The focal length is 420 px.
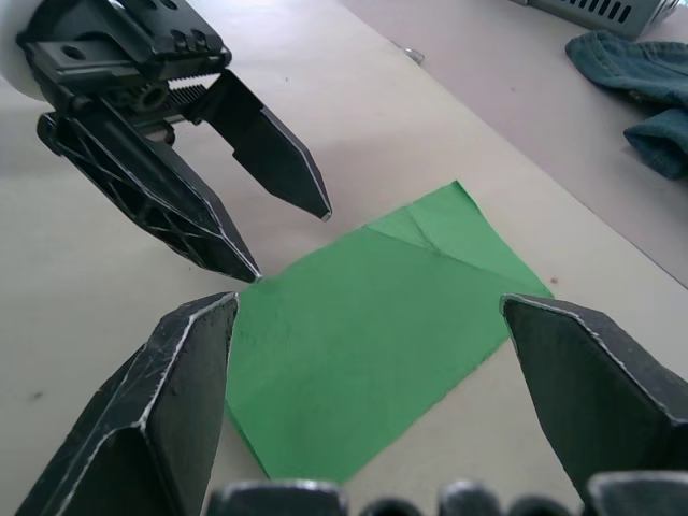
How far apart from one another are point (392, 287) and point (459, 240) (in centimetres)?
5.2

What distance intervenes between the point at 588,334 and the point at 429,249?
148mm

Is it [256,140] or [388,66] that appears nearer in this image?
[256,140]

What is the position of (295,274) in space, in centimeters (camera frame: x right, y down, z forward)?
(-2.3, 0.9, 19.6)

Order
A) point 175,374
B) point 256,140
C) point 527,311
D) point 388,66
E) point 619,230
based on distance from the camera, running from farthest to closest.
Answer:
point 388,66 → point 619,230 → point 256,140 → point 527,311 → point 175,374

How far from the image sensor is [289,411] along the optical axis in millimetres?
156

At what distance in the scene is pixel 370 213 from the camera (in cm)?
24.0

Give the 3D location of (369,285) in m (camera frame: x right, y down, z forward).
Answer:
(0.012, 0.014, 0.197)

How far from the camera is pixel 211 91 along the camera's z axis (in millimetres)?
177

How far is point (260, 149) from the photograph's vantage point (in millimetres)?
183

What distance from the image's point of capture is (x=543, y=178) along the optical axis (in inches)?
11.21

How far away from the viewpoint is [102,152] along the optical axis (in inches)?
4.78

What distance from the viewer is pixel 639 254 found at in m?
0.25

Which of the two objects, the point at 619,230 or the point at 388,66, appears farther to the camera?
the point at 388,66

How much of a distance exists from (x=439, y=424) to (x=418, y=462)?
1.8 cm

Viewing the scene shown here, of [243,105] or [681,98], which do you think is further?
[681,98]

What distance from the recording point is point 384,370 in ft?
0.56

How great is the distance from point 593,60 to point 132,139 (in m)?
0.44

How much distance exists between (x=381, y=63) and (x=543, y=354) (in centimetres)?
33.4

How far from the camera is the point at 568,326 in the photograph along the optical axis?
7.6 cm

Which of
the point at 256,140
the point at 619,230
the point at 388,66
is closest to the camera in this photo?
the point at 256,140

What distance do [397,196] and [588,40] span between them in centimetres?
32.6

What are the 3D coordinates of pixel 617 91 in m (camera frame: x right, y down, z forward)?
(0.258, -0.154, 0.391)
